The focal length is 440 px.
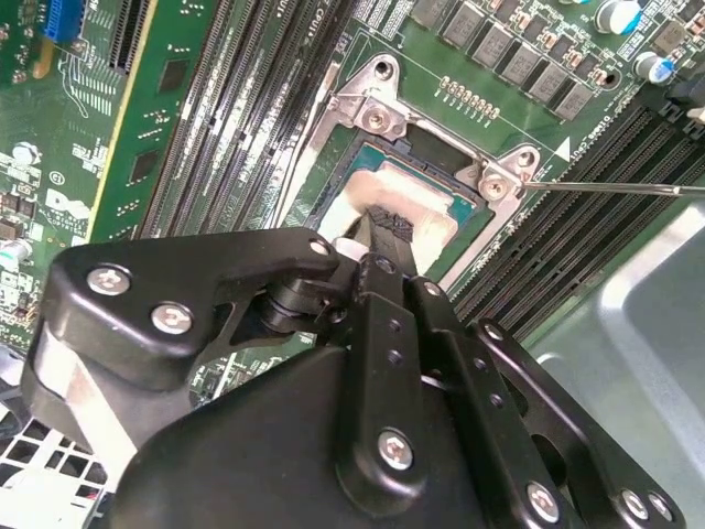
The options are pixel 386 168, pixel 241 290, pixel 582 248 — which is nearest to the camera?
pixel 241 290

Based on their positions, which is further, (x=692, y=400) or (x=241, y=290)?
(x=692, y=400)

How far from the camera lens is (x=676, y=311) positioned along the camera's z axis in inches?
5.86

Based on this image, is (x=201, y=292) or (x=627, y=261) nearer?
(x=201, y=292)

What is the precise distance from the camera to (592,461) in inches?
3.51

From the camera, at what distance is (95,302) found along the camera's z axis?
6.3cm

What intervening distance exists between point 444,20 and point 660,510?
12.6cm

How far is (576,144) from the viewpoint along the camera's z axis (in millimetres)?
144

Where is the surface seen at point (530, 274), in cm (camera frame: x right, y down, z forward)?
(7.1, 0.5, 17.2)

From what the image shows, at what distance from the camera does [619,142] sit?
142mm

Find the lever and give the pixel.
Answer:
(600, 187)

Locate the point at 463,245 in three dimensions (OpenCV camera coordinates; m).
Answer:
(0.043, -0.007, 0.166)

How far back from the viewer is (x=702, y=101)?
11.8 centimetres

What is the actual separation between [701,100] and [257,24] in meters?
0.125

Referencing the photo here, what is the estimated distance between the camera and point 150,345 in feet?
0.206

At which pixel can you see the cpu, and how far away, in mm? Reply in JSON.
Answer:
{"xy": [437, 230], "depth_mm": 153}

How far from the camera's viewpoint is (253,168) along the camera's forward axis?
149mm

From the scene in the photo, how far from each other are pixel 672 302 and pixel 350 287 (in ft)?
0.392

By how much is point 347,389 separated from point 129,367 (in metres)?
0.034
